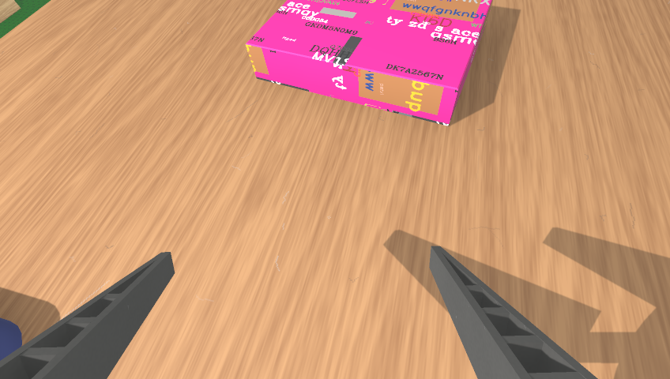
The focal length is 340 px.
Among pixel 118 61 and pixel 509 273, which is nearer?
pixel 509 273

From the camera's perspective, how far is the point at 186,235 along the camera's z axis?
7.98 inches

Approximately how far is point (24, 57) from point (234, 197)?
11.43 inches

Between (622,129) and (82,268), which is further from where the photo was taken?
(622,129)

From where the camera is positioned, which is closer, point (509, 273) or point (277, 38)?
point (509, 273)

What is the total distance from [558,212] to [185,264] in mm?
212

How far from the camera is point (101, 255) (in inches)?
7.86

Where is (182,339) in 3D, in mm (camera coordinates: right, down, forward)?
(-76, 74, 170)

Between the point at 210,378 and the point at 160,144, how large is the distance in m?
0.164

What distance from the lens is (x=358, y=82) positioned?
0.777 ft

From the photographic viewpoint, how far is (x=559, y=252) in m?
0.179

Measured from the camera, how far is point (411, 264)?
0.182 meters

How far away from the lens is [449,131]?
23.2 centimetres

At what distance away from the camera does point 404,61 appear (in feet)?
0.743

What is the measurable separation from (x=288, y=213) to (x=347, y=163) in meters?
0.051

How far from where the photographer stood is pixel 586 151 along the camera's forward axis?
0.702 feet

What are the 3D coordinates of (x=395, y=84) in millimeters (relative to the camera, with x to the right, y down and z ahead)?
(40, -69, 224)
